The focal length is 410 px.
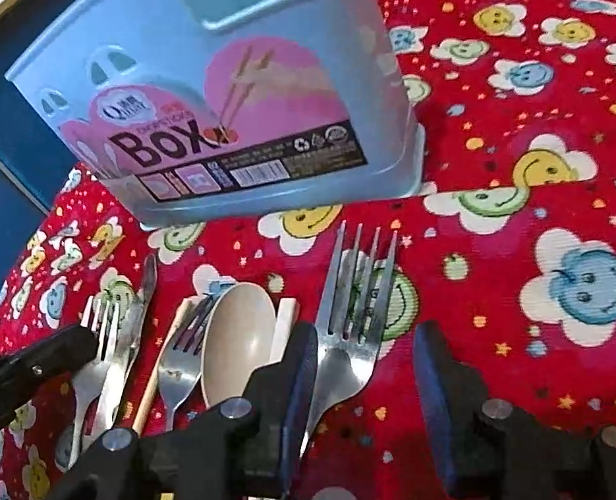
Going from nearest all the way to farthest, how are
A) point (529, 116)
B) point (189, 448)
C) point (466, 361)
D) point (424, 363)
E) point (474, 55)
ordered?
point (189, 448), point (424, 363), point (466, 361), point (529, 116), point (474, 55)

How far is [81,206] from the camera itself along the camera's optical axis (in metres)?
0.341

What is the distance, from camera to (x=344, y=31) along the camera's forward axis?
0.120 m

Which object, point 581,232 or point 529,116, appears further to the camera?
point 529,116

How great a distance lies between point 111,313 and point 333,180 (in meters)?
0.143

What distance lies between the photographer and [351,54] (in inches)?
4.96

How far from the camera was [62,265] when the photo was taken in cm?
28.1

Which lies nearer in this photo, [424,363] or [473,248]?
[424,363]

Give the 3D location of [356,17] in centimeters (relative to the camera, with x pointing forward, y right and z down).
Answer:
(12.0, 1.4, -7.9)

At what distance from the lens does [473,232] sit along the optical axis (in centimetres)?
13.0

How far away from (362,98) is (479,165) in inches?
2.63

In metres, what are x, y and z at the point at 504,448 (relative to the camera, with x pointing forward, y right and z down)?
(0.059, 0.033, 0.036)

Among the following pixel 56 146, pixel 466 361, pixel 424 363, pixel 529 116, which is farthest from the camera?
pixel 56 146

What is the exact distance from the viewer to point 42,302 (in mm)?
247

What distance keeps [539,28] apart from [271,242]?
22.0 cm

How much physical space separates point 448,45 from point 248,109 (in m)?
0.169

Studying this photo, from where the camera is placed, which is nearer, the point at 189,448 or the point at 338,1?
the point at 189,448

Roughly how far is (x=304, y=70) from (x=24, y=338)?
10.97 inches

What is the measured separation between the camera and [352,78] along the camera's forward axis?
0.133 metres

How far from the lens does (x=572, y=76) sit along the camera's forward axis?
0.170 metres

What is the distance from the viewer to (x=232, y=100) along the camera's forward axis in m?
0.144

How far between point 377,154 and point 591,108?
0.110 metres

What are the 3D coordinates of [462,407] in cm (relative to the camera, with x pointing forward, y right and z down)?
(7.4, 3.1, 3.3)
